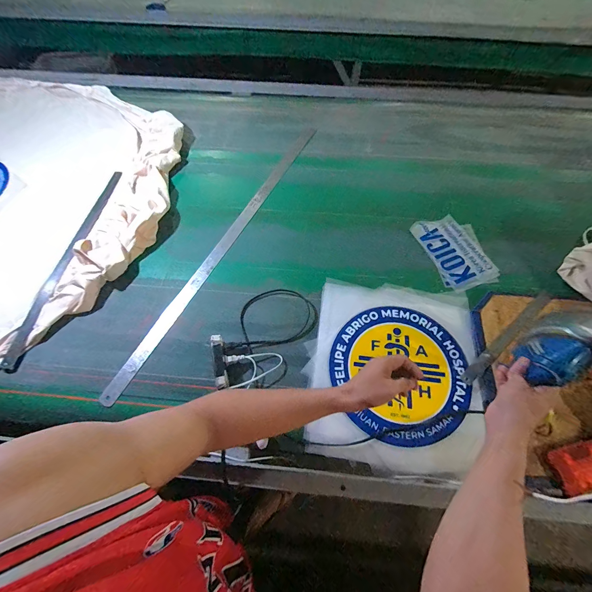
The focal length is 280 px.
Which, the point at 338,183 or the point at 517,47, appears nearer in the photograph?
the point at 338,183

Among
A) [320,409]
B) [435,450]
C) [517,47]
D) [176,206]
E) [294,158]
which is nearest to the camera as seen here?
[320,409]

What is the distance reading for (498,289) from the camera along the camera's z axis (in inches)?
27.61

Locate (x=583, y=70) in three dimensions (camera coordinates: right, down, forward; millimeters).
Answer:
(1365, -1073, 1350)

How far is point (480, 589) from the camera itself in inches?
11.99

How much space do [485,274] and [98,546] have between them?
2.787 feet

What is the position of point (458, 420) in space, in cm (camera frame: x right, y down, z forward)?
(32.9, 25.3, 57.6)

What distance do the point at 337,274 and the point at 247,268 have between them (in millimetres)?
237

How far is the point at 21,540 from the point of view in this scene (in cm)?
16.3

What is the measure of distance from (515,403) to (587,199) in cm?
83.6

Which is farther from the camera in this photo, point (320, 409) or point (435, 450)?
point (435, 450)

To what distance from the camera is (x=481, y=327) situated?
0.657 metres

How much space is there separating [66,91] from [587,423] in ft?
6.538

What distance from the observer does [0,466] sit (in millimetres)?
188

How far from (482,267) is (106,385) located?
0.948 metres

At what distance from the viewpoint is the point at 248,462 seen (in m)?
0.548

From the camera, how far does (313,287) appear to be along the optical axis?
72.2 cm

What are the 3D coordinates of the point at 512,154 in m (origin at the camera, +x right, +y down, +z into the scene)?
(0.733, -0.481, 0.964)

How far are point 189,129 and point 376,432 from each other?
3.655 ft

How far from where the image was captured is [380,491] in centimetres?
53.4

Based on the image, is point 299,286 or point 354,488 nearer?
point 354,488

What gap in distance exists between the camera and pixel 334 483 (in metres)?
0.549

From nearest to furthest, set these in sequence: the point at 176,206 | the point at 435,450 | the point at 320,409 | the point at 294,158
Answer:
the point at 320,409 < the point at 435,450 < the point at 176,206 < the point at 294,158
